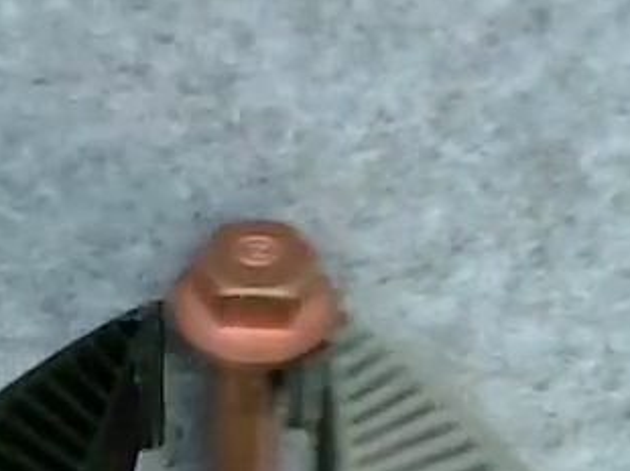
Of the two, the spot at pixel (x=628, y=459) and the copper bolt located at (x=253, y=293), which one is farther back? the spot at pixel (x=628, y=459)
